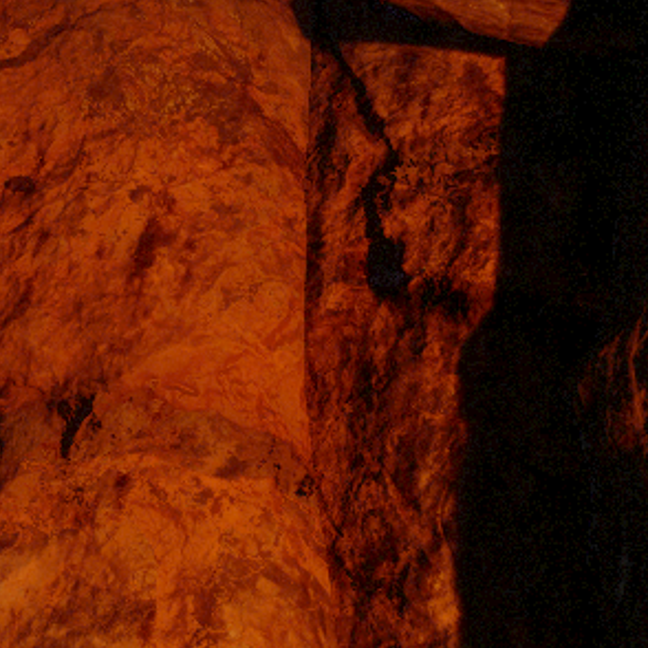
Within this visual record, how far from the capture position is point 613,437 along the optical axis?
978 millimetres

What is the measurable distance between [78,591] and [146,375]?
37 centimetres

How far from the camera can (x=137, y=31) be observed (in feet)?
4.53

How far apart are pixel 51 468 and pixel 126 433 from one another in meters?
0.14

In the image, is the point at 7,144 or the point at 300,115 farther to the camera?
the point at 300,115

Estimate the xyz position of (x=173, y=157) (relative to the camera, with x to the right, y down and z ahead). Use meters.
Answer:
(-0.29, -0.31, 1.31)

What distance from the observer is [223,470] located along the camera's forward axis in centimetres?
114

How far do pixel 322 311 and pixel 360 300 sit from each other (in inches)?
2.8

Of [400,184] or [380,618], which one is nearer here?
[380,618]

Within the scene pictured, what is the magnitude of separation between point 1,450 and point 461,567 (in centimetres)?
79

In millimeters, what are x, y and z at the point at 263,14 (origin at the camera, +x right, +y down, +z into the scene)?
(-139, -648, 1521)

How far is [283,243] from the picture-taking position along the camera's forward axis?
4.48 ft

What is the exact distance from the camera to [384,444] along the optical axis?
126 cm

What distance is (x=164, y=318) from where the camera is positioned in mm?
1204

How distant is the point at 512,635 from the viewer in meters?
1.10

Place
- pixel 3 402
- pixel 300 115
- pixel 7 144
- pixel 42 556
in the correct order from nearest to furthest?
pixel 42 556
pixel 3 402
pixel 7 144
pixel 300 115

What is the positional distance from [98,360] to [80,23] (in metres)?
0.70

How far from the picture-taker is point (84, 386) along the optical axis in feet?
3.79

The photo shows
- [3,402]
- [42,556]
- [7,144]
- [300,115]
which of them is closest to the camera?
[42,556]

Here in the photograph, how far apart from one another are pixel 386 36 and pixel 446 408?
772mm

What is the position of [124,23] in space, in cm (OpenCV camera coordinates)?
(-40, -60, 138)

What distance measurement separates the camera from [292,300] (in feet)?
4.41

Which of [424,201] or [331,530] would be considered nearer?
[331,530]
